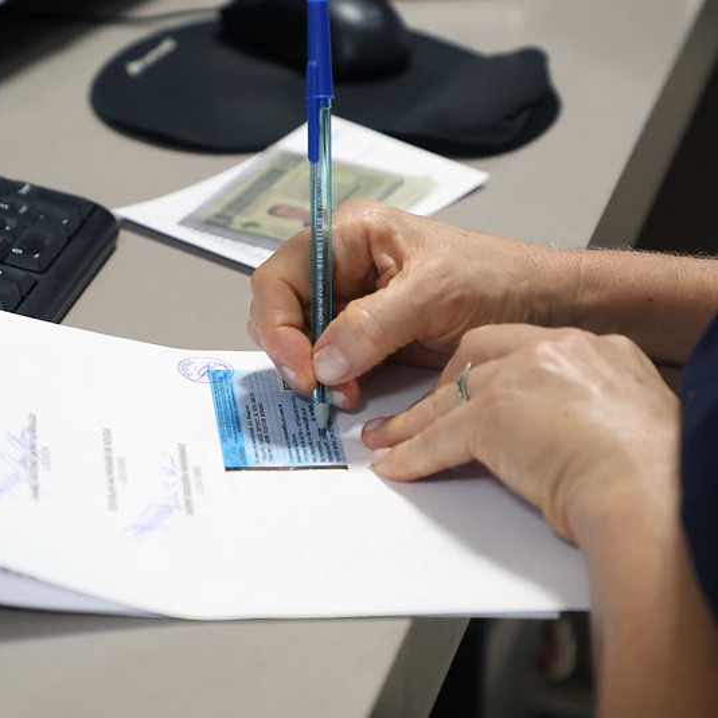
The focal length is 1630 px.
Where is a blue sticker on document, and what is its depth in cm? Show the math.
Position in the image: (269, 425)
Endpoints: (210, 389), (343, 468)
Size in pixels = √((343 − 210)² + (468 − 389)²) = 155 px
Actual size ≈ 5.6 cm
Depth = focal length × actual size / size in pixels = 1630 × 5.6 / 155 = 58.9 cm
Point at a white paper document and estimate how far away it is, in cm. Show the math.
Position in the image: (346, 152)
Endpoints: (117, 214), (486, 174)
Size in pixels = √((486 − 117)² + (214 − 174)²) = 371 px
Actual size ≈ 16.6 cm
Depth = focal length × actual size / size in pixels = 1630 × 16.6 / 371 = 72.9 cm
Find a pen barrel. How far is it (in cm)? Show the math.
Position in the image: (322, 237)
Endpoints: (319, 404), (324, 100)
Size in pixels = √((324 − 319)² + (404 − 100)²) = 304 px
Actual size ≈ 11.0 cm
Depth = focal length × actual size / size in pixels = 1630 × 11.0 / 304 = 59.0 cm
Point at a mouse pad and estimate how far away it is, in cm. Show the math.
Position in the image: (272, 97)
Endpoints: (94, 89), (558, 101)
Size in pixels = √((558 − 94)² + (101 − 89)²) = 464 px
Actual size ≈ 22.8 cm
Depth = focal length × actual size / size in pixels = 1630 × 22.8 / 464 = 80.1 cm
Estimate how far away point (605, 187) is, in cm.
72.7
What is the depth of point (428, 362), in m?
0.627
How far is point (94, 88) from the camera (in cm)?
80.0
